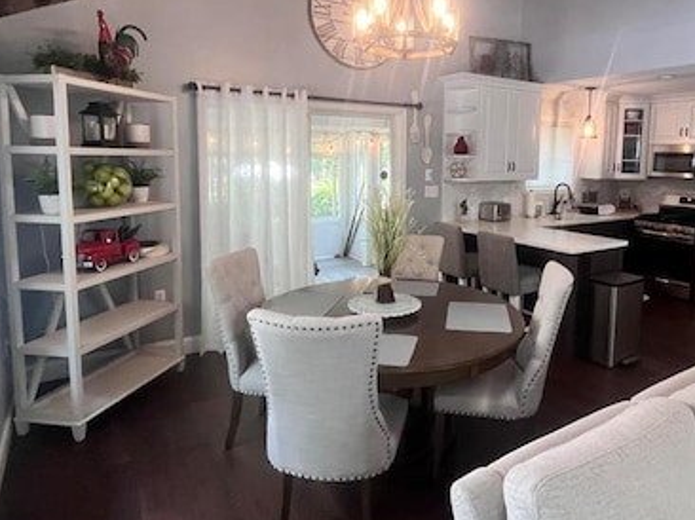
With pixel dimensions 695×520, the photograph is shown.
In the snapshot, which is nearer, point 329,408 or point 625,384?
point 329,408

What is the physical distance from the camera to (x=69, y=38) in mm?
3237

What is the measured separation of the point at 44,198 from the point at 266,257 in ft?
5.03

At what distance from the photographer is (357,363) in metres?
1.71

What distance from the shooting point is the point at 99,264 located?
2.96 m

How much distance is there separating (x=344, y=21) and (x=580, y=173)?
3.22m

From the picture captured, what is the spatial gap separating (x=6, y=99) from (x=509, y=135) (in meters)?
3.76

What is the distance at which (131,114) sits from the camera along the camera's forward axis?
11.5ft

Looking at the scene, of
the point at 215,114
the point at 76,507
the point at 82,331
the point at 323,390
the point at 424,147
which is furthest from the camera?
the point at 424,147

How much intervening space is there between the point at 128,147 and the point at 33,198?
61cm

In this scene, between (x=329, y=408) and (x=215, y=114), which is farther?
(x=215, y=114)

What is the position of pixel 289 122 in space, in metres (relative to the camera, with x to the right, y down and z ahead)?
(-0.41, -1.06, 3.85)

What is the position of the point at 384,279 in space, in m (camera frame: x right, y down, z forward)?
(0.22, 0.09, 2.75)

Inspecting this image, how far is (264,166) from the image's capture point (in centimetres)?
384

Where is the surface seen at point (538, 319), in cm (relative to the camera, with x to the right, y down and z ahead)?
(88, 27, 227)

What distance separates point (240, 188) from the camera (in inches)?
151

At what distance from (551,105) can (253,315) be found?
4.71m

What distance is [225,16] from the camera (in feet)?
11.8

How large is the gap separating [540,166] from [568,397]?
9.98ft

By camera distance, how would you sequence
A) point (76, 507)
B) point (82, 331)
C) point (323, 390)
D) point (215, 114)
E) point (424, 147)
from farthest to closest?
point (424, 147)
point (215, 114)
point (82, 331)
point (76, 507)
point (323, 390)

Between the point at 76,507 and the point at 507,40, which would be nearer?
the point at 76,507

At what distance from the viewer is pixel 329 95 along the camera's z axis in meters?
4.04

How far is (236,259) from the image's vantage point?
2.81 m
